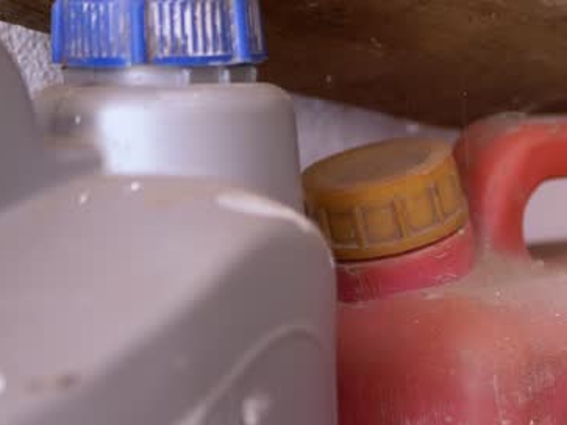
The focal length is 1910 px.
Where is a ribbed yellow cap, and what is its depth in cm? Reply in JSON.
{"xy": [386, 197], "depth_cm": 60.3}
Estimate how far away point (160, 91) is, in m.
0.53
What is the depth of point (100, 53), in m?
0.54
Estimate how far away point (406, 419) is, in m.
0.58
